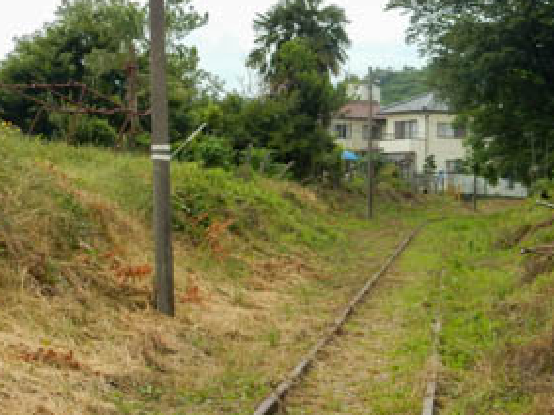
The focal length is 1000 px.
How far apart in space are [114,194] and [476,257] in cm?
870

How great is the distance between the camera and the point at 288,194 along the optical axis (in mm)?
32224

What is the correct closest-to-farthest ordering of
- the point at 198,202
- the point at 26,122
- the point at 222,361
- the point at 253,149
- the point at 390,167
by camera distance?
the point at 222,361, the point at 198,202, the point at 26,122, the point at 253,149, the point at 390,167

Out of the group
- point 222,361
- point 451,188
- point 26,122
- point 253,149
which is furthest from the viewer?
point 451,188

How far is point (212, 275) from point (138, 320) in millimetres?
4440

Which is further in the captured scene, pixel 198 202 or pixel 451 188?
pixel 451 188

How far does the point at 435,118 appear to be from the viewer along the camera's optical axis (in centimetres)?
7890

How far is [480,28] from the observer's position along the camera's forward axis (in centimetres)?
3415

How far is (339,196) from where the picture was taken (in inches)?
1767

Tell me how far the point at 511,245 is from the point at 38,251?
43.1 feet

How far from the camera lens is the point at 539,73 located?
34.4 meters

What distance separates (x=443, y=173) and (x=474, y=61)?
37.6 metres

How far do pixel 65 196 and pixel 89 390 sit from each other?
5.07 m

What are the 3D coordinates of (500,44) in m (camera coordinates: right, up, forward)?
(7.71, 5.65, 34.13)

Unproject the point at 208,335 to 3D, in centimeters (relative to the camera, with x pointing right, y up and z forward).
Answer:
(-83, -157, 1235)

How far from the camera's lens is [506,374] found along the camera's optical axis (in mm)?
9141

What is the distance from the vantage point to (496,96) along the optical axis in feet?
118

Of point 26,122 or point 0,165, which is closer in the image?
point 0,165

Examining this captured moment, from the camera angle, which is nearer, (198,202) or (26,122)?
(198,202)

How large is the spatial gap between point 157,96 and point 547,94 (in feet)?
81.8

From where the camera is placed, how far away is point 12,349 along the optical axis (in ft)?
30.6

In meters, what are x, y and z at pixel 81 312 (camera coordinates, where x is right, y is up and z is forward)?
(-2.16, -1.17, 11.35)

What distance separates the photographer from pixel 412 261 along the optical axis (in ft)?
75.2
